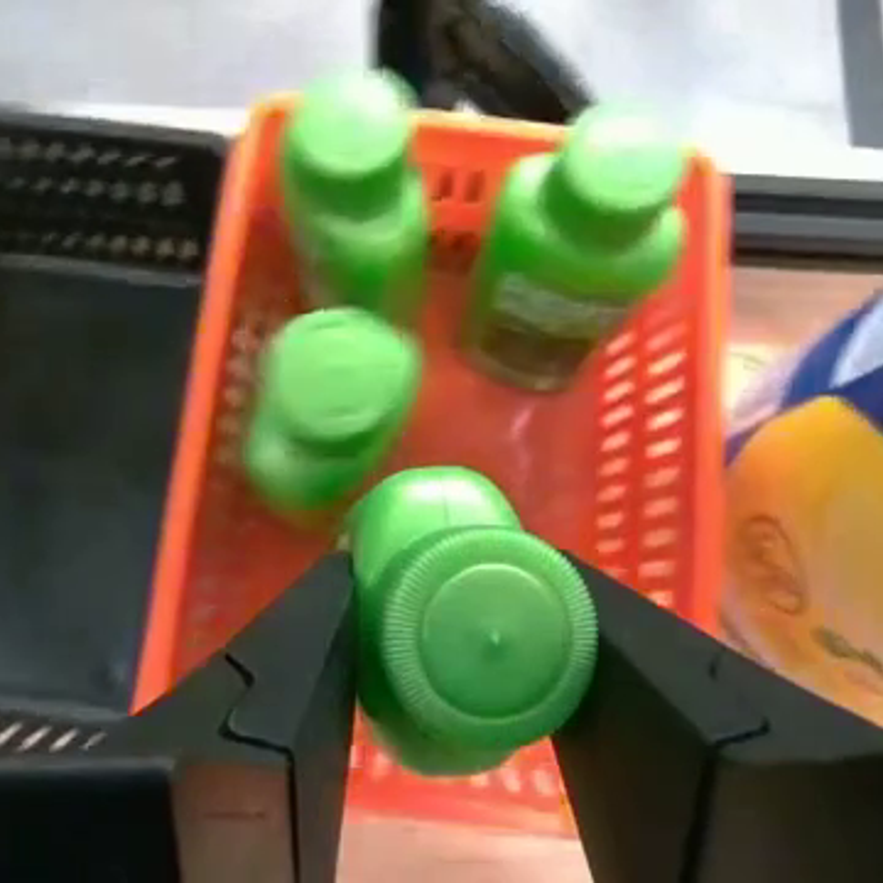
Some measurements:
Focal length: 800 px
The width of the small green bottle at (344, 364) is 1.0 in.
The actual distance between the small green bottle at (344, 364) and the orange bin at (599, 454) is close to 4.4 in.
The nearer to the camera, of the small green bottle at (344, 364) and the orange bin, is the small green bottle.
